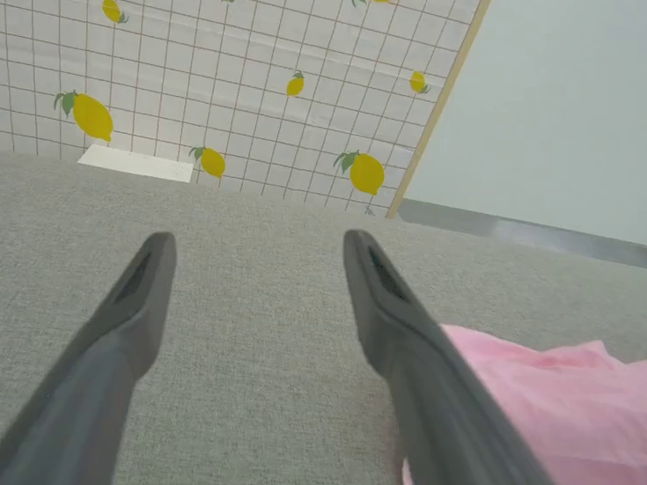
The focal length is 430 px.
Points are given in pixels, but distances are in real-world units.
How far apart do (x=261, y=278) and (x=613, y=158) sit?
4.008 feet

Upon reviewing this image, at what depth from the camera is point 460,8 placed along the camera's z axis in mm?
804

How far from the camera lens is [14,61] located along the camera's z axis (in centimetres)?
71.0

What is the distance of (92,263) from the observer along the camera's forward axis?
266 millimetres

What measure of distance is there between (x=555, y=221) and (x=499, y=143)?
32.5 centimetres

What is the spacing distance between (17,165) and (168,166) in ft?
1.698

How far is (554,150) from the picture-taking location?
1.181 m

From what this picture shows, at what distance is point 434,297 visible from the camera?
0.357 metres

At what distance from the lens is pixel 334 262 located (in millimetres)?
355

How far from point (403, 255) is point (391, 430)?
0.619ft

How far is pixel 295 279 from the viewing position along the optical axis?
320mm

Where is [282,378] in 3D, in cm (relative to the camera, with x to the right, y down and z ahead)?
(-2.3, 7.4, 24.1)

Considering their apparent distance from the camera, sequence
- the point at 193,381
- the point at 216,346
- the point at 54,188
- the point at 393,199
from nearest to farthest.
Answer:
the point at 193,381
the point at 216,346
the point at 54,188
the point at 393,199

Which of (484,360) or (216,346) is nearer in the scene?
(216,346)

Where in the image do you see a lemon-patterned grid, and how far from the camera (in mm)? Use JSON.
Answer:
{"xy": [103, 47], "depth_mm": 727}

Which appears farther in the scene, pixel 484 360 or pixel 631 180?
pixel 631 180

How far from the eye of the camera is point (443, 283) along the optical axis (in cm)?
37.8

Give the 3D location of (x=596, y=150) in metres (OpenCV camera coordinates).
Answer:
(0.674, -0.235, 1.198)

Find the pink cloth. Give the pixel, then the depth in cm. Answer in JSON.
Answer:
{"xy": [629, 433], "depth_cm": 24.5}
